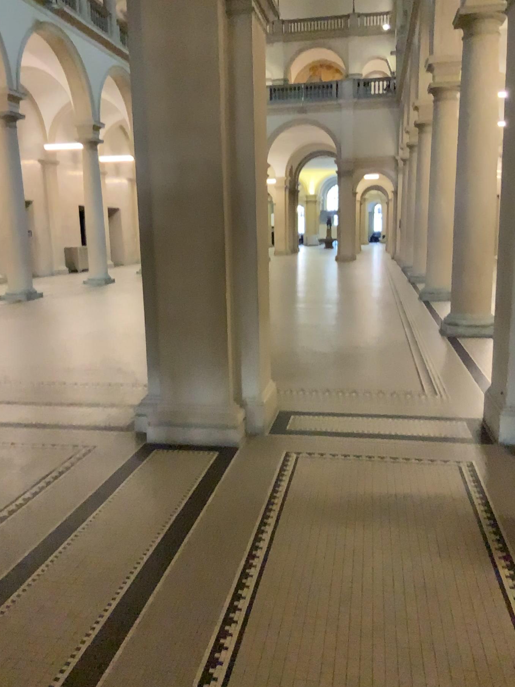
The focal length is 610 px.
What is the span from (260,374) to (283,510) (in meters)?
1.51

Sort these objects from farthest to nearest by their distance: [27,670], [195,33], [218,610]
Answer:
[195,33]
[218,610]
[27,670]

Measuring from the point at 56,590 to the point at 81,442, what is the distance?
186 centimetres

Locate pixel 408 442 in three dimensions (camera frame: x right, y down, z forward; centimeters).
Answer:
(106, 70, 429)

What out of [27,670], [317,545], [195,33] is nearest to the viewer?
[27,670]

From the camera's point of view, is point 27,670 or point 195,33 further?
point 195,33

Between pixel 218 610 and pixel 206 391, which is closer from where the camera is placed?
pixel 218 610

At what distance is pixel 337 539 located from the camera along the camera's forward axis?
3.00 meters

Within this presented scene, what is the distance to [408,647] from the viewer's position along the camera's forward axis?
2216 mm

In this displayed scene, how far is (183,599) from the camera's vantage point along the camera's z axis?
255 centimetres

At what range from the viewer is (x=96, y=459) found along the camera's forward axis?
4103 millimetres

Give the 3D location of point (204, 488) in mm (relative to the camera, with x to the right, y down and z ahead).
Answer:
(-320, 865, 3639)

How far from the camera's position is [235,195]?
4260mm

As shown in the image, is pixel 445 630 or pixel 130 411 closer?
pixel 445 630

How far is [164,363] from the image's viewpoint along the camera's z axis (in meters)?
4.41

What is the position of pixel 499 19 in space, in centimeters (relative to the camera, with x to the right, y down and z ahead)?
(178, -238, 444)

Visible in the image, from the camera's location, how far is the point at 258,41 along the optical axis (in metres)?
4.38

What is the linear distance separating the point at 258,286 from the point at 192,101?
4.53 feet

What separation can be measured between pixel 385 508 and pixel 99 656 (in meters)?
1.71

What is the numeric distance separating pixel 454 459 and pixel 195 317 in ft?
6.56

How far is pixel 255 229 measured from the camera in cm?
451

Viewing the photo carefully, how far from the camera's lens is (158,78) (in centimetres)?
404

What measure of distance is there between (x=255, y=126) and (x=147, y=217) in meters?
1.06
